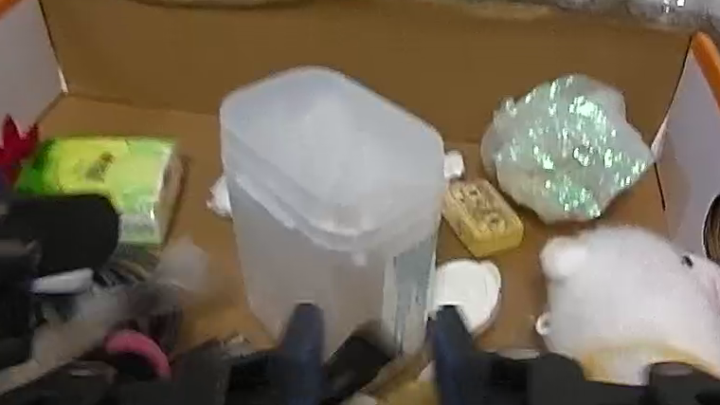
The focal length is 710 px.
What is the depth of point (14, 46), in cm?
31.3
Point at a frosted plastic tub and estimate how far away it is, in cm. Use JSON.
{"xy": [335, 174], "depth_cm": 18.6}
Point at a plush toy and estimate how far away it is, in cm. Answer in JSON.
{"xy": [630, 303], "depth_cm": 18.8}
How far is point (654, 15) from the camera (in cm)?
46.8
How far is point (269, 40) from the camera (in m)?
0.322
